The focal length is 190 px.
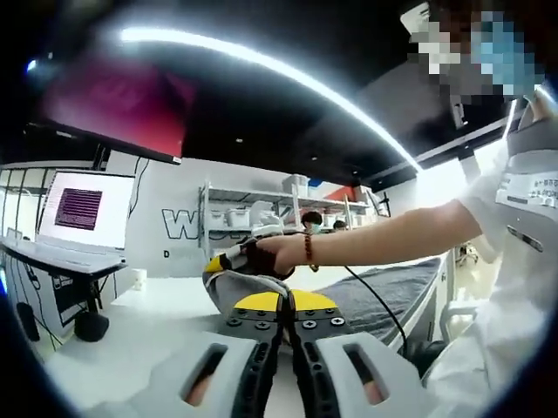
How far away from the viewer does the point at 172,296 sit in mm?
422

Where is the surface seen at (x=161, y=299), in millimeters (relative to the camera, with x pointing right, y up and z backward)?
(-306, -230, -356)

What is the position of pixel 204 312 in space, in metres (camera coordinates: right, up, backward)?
(-0.194, -0.259, -0.381)

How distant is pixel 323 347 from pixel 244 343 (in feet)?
0.10

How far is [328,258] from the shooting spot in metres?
0.29

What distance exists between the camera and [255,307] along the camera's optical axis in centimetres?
8.4

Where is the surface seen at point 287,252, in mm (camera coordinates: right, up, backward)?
(9, -78, -319)

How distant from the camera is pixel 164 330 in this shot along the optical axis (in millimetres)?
197

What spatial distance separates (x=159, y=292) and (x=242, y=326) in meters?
0.52

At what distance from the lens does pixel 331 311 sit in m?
0.08

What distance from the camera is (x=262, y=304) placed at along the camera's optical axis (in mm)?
89

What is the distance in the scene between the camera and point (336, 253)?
290 millimetres

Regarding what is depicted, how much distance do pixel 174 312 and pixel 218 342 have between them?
36.9 centimetres

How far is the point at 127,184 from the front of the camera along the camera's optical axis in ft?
1.11

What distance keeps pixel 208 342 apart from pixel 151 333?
0.23 meters

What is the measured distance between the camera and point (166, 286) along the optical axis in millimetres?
531
